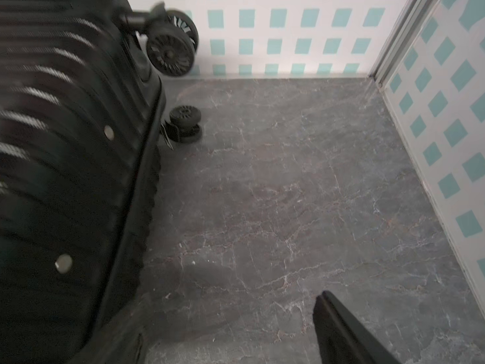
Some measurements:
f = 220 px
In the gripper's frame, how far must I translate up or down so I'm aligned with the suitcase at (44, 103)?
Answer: 0.068 m up
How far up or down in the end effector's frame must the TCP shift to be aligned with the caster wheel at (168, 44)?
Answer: 0.109 m up
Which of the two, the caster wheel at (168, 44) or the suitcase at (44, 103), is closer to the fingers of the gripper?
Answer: the suitcase
